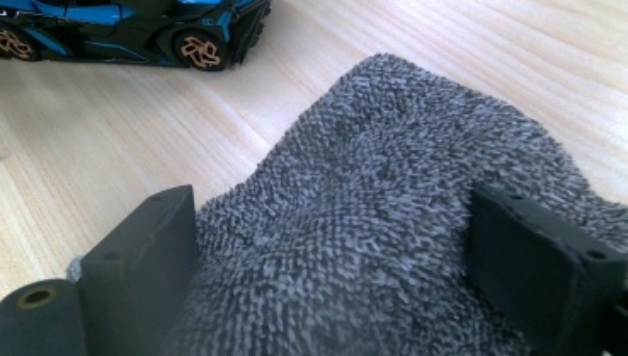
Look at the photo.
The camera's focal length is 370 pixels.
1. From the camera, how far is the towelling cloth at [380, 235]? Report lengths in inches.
3.0
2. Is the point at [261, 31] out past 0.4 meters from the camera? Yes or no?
No
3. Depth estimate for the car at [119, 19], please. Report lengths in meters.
0.144
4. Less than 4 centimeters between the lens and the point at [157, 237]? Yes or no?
No
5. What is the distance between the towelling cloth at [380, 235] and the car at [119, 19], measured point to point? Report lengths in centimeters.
13.5
